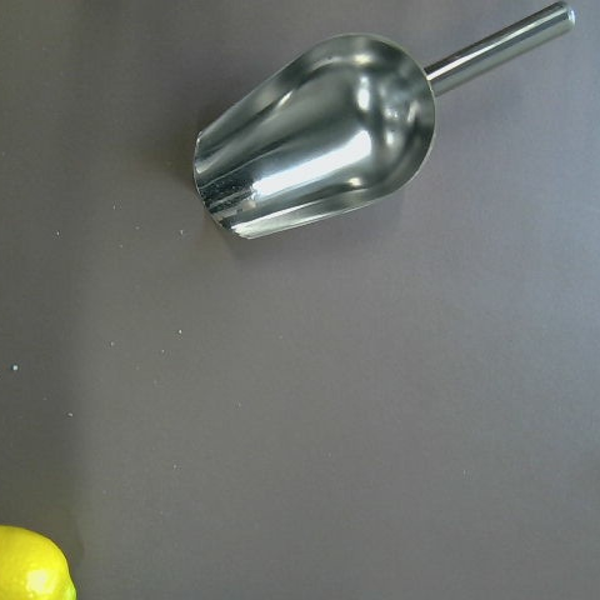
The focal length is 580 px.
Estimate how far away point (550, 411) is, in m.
0.407
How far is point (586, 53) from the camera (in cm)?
39.7
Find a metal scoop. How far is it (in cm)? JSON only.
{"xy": [335, 131], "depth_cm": 34.6}
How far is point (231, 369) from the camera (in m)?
0.373
